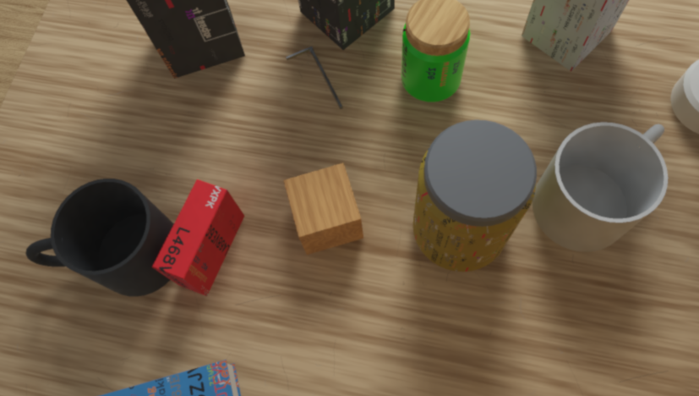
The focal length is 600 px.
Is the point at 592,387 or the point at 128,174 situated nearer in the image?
the point at 592,387

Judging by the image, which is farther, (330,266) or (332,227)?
(330,266)

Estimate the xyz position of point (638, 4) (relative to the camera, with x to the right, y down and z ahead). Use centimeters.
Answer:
(30.1, -20.1, 62.6)

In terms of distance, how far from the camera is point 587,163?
55.7 centimetres

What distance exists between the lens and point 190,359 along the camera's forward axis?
0.524m

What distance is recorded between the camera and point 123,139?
0.606 m

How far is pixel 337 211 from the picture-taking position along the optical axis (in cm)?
50.6

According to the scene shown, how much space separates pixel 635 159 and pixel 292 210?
0.293m

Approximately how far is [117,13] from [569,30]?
18.71 inches

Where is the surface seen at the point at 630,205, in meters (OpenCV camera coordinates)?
(0.251, 0.006, 0.537)

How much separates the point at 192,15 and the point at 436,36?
225 mm

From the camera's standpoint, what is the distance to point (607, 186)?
553 mm

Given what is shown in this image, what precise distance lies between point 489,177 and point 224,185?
0.271 m

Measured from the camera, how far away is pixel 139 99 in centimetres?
62.2

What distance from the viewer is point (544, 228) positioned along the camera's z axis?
53.9 centimetres

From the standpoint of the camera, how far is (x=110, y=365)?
20.71 inches

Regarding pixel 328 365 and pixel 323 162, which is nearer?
pixel 328 365
